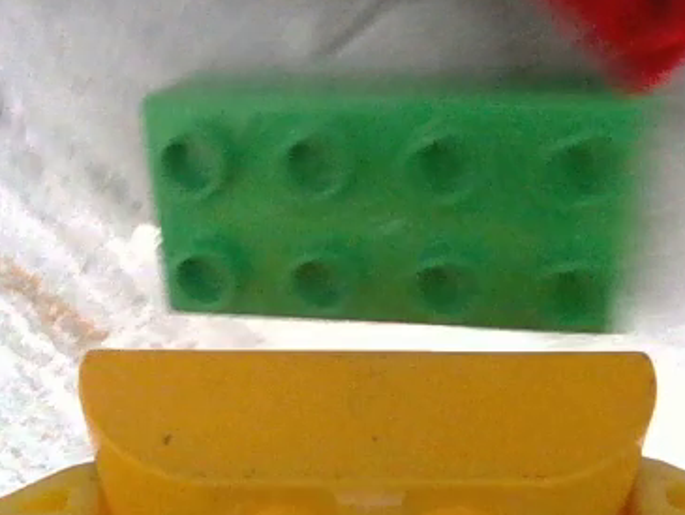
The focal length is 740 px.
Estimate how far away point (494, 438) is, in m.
0.074
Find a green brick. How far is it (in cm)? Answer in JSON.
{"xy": [398, 198], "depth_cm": 9.5}
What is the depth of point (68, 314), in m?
0.134
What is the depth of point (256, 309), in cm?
10.4
